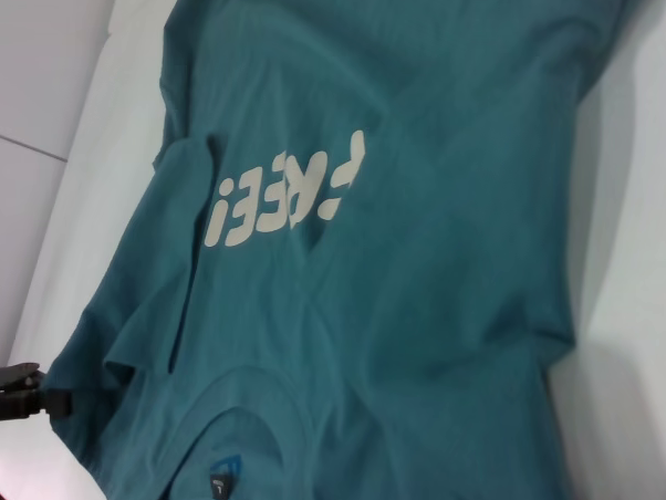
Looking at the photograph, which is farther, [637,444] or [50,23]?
[50,23]

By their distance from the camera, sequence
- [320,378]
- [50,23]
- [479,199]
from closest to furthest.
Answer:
1. [479,199]
2. [320,378]
3. [50,23]

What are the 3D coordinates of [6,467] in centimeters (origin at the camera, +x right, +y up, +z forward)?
(-35.4, -23.6, 73.5)

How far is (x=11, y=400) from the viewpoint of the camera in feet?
1.601

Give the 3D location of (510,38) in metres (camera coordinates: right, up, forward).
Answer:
(0.076, 0.090, 0.288)

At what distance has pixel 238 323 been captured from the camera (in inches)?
15.92

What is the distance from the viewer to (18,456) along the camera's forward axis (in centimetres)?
70.9

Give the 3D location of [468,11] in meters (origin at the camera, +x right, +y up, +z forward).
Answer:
(0.065, 0.114, 0.322)

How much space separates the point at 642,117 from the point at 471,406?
0.388 ft

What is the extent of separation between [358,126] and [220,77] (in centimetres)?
22.5

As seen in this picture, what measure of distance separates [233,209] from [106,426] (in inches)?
7.97

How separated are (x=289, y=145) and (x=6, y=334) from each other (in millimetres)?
625

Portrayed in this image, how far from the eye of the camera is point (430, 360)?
257 mm

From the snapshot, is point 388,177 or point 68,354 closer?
point 388,177

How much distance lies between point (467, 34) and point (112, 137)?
1.845ft

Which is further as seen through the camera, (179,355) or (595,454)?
(179,355)

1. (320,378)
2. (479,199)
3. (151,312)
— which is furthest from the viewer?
(151,312)

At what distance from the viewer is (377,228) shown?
1.027ft

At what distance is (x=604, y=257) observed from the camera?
0.766ft

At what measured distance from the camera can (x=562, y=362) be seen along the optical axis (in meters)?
0.235

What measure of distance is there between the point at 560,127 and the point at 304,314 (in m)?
0.160

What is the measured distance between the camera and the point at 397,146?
32.7 centimetres

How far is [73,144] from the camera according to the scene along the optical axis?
930 millimetres
